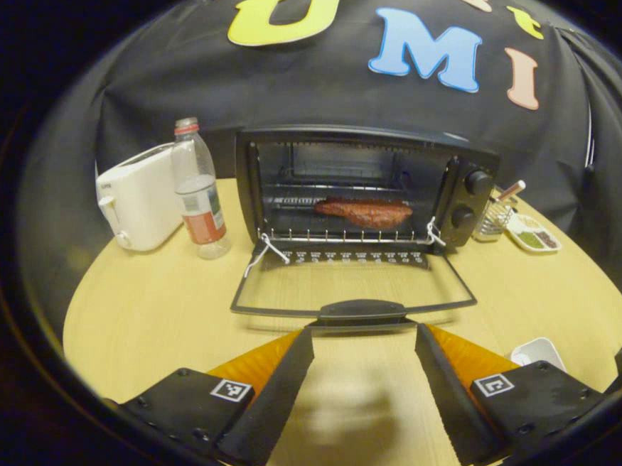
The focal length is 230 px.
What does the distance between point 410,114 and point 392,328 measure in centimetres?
60.2

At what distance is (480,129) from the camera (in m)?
0.500

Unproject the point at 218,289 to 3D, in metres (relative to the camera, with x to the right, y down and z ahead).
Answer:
(-0.138, 0.091, 0.304)

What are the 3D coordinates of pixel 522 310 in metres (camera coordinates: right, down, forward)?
(0.304, 0.137, 0.206)

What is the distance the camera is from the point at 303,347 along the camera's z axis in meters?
0.126

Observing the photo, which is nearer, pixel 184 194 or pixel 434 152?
pixel 434 152

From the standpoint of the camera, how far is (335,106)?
0.509m

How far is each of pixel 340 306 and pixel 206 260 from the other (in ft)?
0.823

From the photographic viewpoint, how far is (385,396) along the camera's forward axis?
157 mm

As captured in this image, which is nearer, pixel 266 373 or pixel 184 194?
pixel 266 373

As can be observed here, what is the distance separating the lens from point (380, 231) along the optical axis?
1.048ft

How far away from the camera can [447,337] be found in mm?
105

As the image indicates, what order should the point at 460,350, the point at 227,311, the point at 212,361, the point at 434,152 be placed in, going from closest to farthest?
1. the point at 460,350
2. the point at 212,361
3. the point at 434,152
4. the point at 227,311

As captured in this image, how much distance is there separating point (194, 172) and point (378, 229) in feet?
0.904

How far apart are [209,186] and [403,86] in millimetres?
558

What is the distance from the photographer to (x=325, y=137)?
0.236 metres

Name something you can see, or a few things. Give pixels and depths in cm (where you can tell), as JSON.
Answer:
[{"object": "food", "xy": [364, 212], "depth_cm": 30.3}, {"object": "toaster", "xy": [138, 198]}]

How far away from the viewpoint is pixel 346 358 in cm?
20.5
